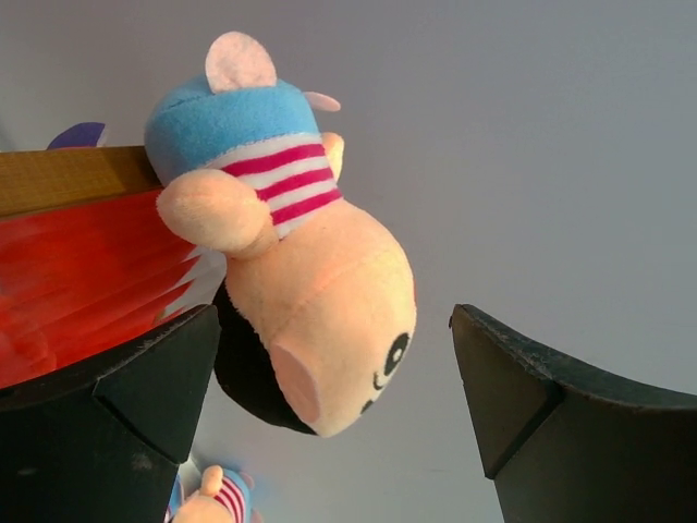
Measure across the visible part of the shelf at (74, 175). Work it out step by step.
Physical span ≈ 2.0 cm
Opposite edges: (70, 149), (80, 203)
Apparent span = √((80 − 70)² + (203 − 149)²) = 55 px
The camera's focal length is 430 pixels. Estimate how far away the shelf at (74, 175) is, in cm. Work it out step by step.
Distance from the camera = focal length × physical span ÷ apparent span = 430 × 2.0 ÷ 55 = 15.6 cm
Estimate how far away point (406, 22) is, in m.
0.29
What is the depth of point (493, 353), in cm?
11.0
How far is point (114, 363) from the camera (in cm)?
9.3
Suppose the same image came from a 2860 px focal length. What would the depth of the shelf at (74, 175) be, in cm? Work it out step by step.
Distance from the camera = focal length × physical span ÷ apparent span = 2860 × 2.0 ÷ 55 = 104.0 cm
